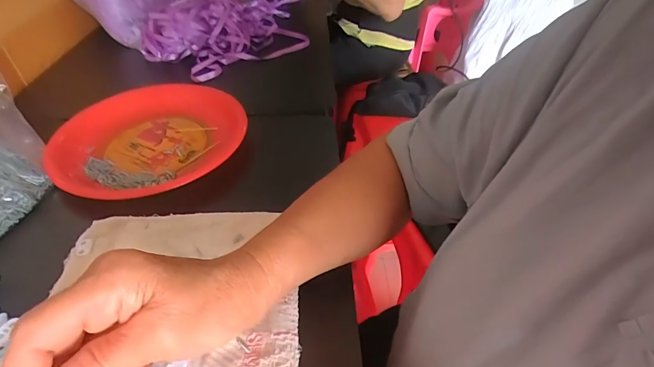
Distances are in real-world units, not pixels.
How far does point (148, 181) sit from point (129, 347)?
0.271 m

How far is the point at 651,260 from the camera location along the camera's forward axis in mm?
163

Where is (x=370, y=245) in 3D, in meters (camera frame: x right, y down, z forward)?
(0.038, 0.054, 0.319)

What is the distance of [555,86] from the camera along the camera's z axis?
21.8cm

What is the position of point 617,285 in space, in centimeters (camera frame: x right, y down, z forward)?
(13.4, 4.7, 17.0)

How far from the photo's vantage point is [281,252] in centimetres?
24.6

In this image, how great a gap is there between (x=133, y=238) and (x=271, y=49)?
0.483 m

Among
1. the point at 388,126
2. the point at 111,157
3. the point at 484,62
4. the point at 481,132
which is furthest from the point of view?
the point at 484,62

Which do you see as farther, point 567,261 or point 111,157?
point 111,157

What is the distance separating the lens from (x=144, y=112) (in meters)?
0.501

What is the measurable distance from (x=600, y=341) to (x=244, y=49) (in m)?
0.642

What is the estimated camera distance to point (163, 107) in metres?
0.503

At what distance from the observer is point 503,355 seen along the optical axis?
201mm

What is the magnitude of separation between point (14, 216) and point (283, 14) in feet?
2.033

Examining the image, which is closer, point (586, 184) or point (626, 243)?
point (626, 243)

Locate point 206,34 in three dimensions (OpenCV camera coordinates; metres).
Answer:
(-0.209, -0.259, 0.641)

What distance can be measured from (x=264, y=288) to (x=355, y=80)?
99.2cm

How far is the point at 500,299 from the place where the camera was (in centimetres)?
21.2

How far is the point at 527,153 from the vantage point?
228 millimetres

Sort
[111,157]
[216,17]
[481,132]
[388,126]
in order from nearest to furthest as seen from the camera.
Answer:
[481,132] < [111,157] < [216,17] < [388,126]

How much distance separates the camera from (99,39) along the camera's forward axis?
2.284ft

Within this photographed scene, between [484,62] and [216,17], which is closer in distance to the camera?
[216,17]

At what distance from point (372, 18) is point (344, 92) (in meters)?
0.231
